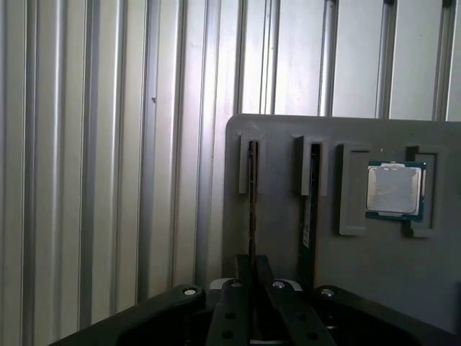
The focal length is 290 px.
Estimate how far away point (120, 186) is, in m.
0.193
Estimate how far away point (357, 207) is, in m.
0.179
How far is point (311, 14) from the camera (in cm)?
18.8
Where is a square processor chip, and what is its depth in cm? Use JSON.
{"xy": [396, 183], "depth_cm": 17.7}
